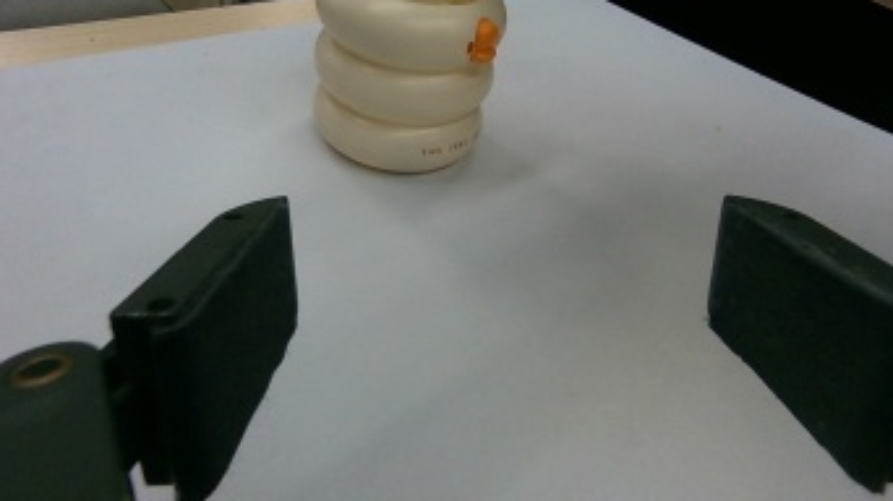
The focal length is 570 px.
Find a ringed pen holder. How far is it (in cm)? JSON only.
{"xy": [403, 48], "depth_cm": 27.4}
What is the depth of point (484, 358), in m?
0.238
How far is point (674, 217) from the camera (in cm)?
34.4
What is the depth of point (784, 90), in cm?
53.5
